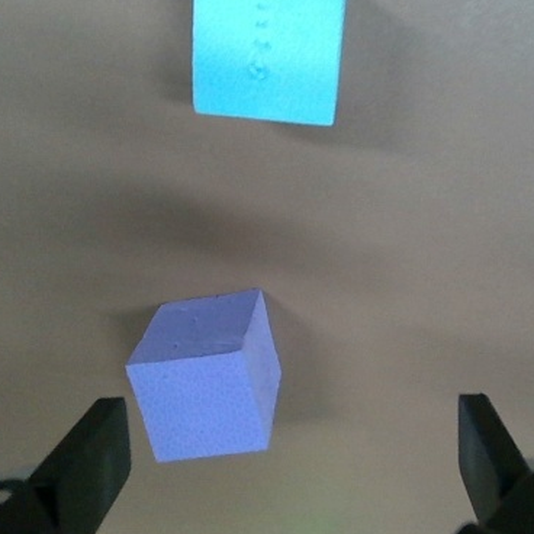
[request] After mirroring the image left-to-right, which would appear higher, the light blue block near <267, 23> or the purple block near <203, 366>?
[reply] the light blue block
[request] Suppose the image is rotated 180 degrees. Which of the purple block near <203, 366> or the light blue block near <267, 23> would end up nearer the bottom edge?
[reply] the light blue block
